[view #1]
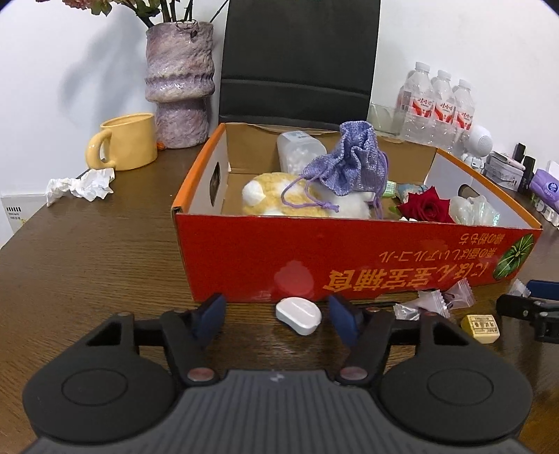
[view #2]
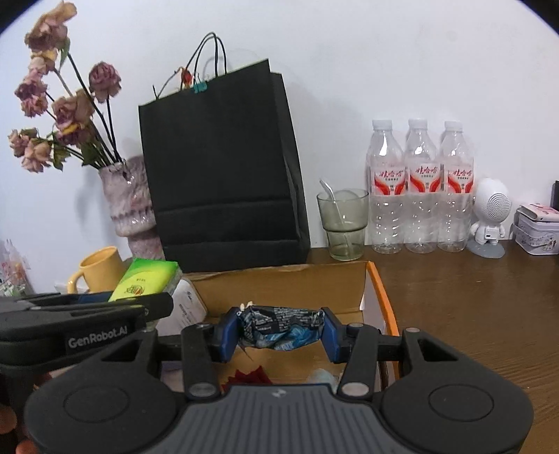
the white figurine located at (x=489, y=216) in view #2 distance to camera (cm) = 33.1
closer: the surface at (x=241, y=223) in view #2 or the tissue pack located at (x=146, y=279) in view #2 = tissue pack located at (x=146, y=279) in view #2
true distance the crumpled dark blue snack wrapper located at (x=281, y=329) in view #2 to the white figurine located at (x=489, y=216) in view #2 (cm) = 42.0
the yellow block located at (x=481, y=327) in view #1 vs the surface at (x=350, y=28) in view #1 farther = surface at (x=350, y=28) in view #1
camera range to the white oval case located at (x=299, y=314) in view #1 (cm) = 14.9
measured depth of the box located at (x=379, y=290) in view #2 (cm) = 22.2
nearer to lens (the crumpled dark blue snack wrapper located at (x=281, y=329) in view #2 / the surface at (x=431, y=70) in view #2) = crumpled dark blue snack wrapper located at (x=281, y=329) in view #2
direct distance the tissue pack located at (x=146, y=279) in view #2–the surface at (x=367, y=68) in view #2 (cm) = 44.0
